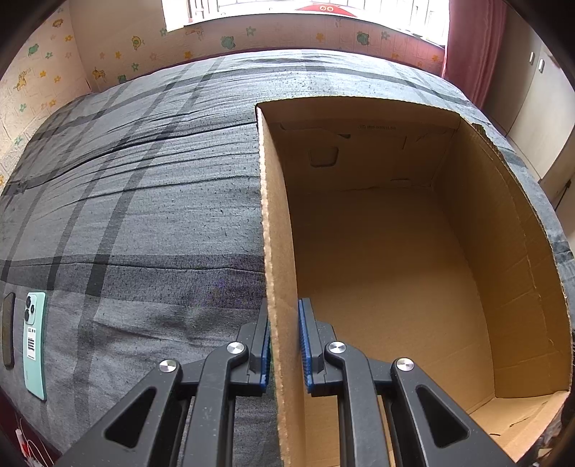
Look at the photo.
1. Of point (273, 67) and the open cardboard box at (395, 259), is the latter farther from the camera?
No
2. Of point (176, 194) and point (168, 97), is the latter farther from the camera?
Yes
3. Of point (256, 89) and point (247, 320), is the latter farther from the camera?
No
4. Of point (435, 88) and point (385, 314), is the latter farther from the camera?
No
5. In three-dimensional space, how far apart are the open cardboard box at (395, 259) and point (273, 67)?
Approx. 60.8 centimeters
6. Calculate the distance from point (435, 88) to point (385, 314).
Approx. 82.7 centimeters
